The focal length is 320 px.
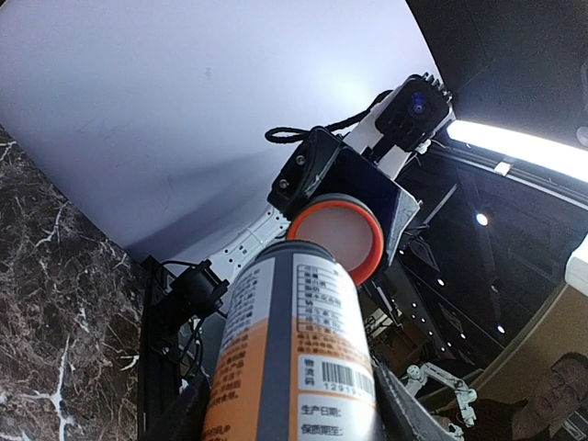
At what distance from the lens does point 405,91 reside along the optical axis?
18.3cm

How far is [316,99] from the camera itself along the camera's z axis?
2.342ft

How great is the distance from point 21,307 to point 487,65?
3.58 meters

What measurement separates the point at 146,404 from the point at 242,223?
496mm

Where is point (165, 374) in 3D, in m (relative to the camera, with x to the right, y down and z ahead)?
(-0.193, 0.245, 0.442)

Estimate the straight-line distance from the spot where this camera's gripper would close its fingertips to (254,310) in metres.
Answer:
0.03

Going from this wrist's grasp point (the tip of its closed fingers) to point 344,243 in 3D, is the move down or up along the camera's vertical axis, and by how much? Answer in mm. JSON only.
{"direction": "up", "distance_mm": 43}

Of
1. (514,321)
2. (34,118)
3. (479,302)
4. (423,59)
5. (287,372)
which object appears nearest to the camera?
(287,372)

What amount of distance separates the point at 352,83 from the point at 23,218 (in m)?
0.75

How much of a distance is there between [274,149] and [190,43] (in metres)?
0.31

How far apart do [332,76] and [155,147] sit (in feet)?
1.45

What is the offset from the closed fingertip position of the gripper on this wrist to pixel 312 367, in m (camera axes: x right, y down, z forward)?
(0.004, -0.018, -0.020)

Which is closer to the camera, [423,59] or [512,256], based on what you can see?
[423,59]

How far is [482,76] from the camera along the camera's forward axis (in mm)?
2577

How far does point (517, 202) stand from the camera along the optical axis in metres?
2.90

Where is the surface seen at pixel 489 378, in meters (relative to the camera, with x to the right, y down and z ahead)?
(1.478, 1.134, 1.772)

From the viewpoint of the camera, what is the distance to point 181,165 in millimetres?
672

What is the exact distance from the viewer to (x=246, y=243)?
1.827ft

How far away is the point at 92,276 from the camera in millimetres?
458

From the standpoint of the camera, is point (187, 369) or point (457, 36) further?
point (457, 36)

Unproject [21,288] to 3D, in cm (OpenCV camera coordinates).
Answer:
(-33.2, 8.4, 29.3)

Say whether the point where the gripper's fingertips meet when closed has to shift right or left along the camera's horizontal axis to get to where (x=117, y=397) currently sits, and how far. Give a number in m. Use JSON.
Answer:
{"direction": "left", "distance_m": 0.216}

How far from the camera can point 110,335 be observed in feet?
1.30

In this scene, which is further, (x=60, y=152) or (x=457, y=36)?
(x=457, y=36)

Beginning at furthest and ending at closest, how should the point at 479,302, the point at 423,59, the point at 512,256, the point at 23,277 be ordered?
the point at 479,302 → the point at 512,256 → the point at 423,59 → the point at 23,277

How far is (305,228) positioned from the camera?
165 millimetres

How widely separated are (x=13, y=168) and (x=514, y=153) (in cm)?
96.4
